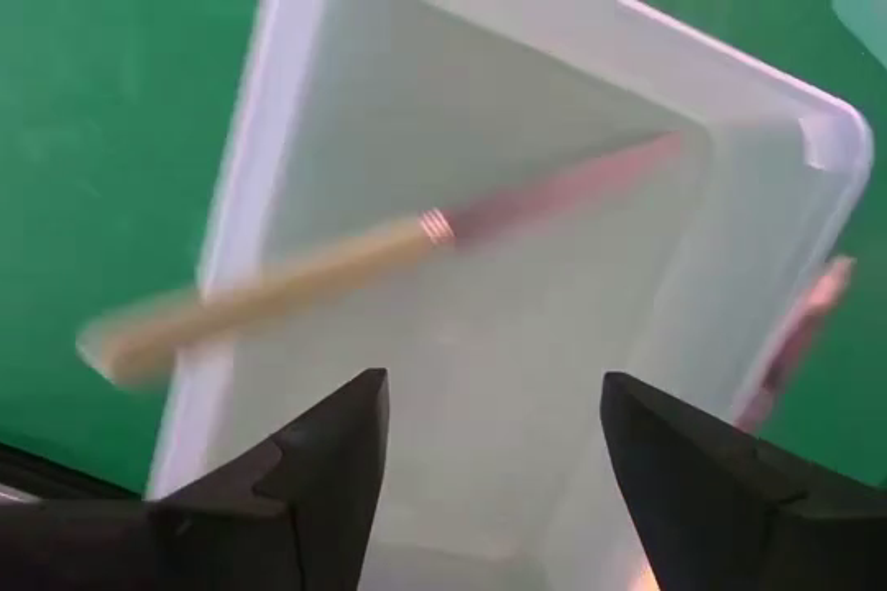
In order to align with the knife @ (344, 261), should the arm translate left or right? Left
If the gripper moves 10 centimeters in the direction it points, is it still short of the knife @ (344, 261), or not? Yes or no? No
